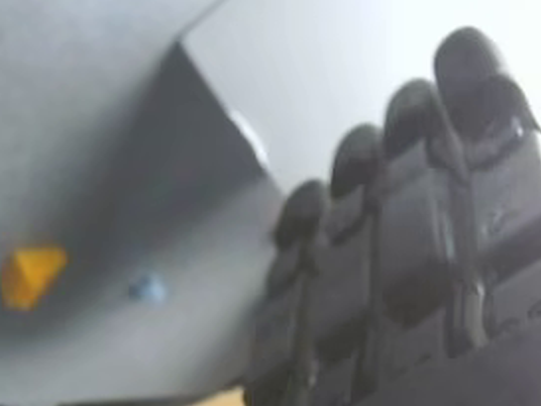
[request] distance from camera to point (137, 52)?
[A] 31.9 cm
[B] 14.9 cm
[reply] A
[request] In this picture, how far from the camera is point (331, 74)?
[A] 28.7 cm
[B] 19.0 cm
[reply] A
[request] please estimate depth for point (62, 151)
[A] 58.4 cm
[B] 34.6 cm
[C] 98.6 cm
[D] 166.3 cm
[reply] B
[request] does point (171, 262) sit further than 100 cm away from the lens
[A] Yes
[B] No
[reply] B
